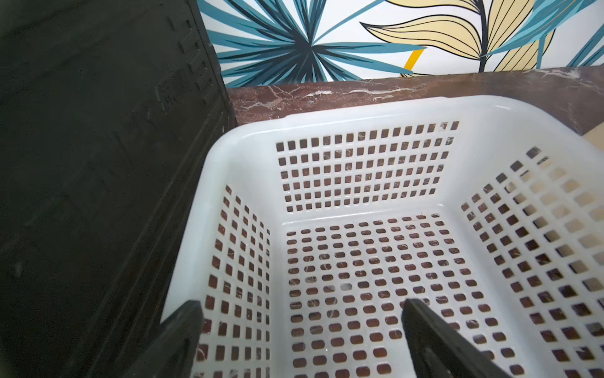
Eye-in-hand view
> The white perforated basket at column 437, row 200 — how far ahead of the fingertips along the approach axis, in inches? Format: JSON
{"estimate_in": 5.5}
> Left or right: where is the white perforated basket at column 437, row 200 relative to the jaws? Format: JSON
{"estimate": "right"}
